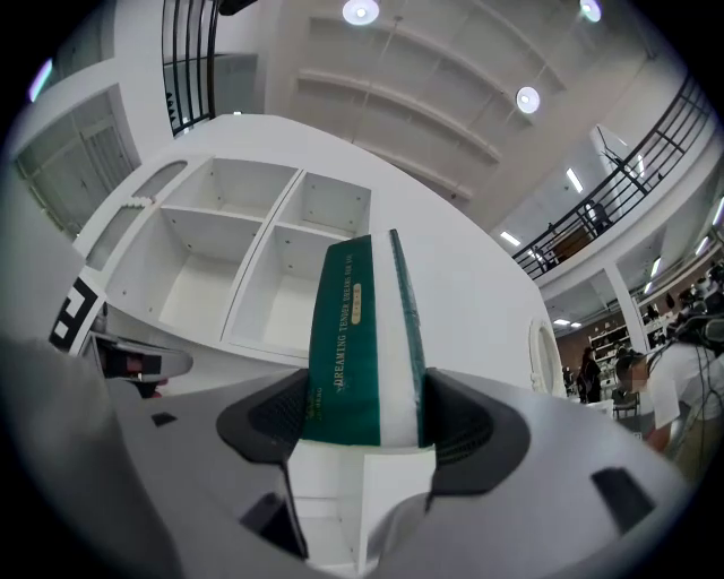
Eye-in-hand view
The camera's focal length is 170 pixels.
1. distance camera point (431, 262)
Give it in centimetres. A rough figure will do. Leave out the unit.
91
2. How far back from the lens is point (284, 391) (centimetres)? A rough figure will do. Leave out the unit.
6
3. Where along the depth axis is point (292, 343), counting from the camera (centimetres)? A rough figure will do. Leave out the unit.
51
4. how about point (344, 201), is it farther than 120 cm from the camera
No
